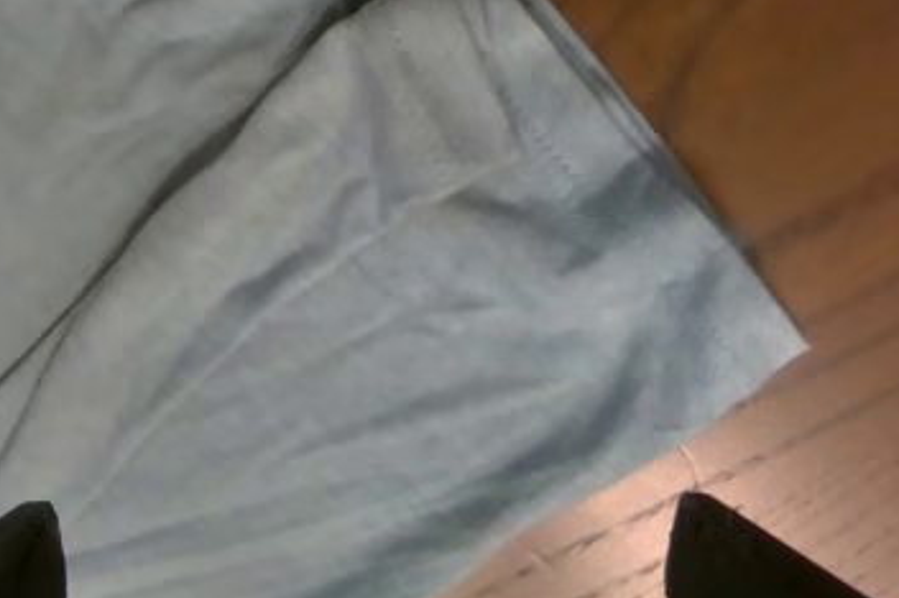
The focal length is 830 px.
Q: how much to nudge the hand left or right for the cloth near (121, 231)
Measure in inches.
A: 2.5 in to the left
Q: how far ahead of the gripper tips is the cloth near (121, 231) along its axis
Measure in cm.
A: About 13.2 cm
